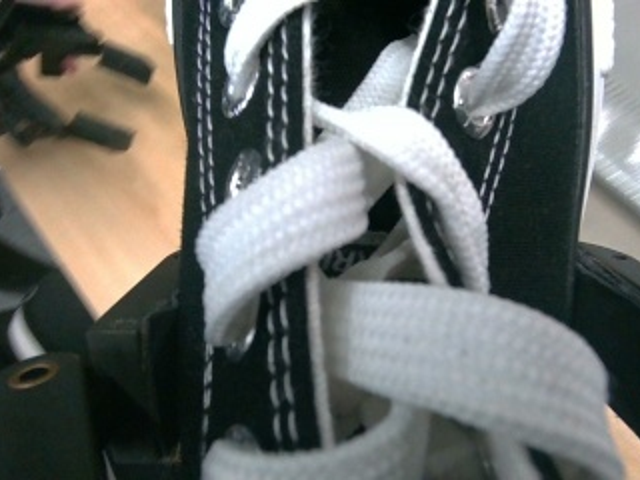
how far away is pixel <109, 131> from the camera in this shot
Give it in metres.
0.338m, roughly.
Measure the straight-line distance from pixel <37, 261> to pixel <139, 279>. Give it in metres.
It comes to 0.344m.
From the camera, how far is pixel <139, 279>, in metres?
About 0.391m from the camera.
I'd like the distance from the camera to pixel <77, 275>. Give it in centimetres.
I'd say 40.9cm.
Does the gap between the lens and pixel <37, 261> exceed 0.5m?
Yes
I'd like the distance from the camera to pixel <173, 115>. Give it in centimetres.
It's 41.0cm away.
